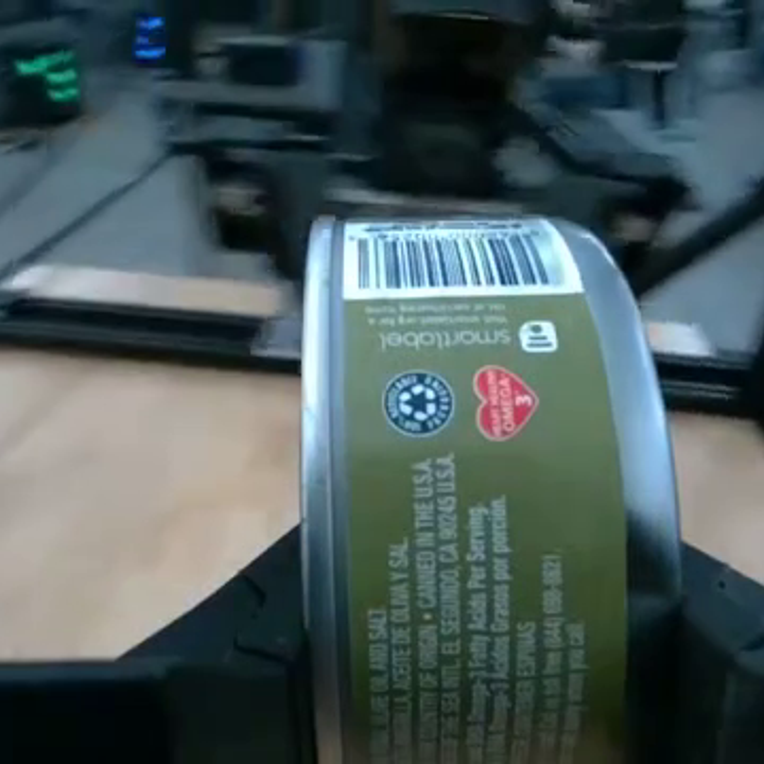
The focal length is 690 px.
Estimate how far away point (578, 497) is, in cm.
6.9
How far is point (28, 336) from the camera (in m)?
0.612
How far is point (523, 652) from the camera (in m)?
0.067
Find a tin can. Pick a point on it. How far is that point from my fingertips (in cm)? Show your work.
Where the fingertips would meet: pixel (455, 510), depth ≈ 11.0 cm
Tin can: pixel (482, 478), depth ≈ 7.0 cm
Forward = object depth - fingertip depth = 7.0 - 11.0 = -4.0 cm
Right of the fingertips ≈ -0.1 cm
Down from the fingertips ≈ -1.0 cm
Straight-line distance = √(forward² + right² + down²) = √((-4.0)² + (-0.1)² + (-1.0)²) = 4.1 cm
